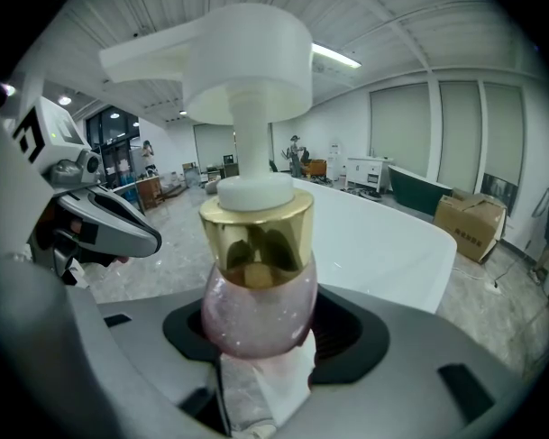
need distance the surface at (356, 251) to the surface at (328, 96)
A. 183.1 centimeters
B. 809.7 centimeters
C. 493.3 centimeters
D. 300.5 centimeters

C. 493.3 centimeters

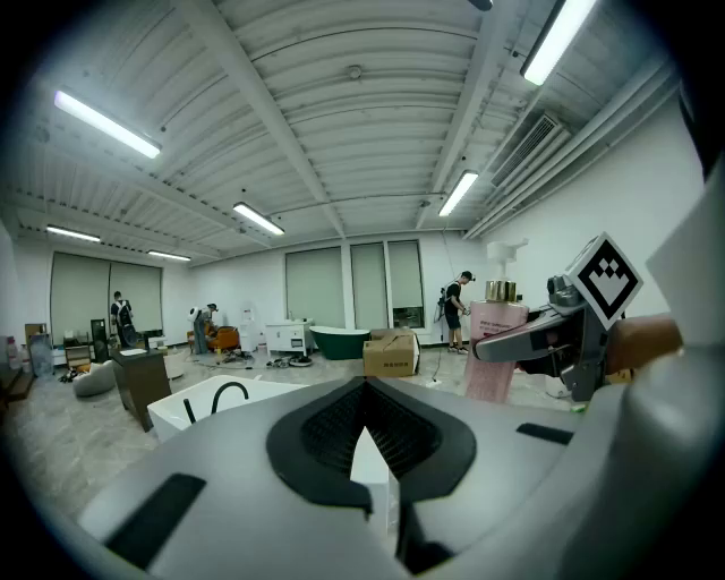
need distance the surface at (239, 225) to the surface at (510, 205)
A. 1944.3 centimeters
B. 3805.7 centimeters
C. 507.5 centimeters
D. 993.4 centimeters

C. 507.5 centimeters

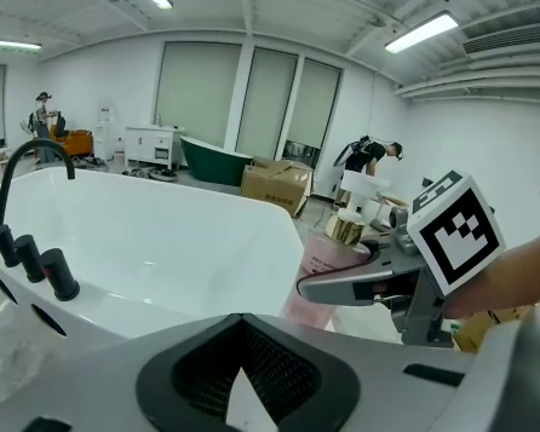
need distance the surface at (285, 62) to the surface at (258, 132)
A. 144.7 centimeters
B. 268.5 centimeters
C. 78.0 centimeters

A. 144.7 centimeters

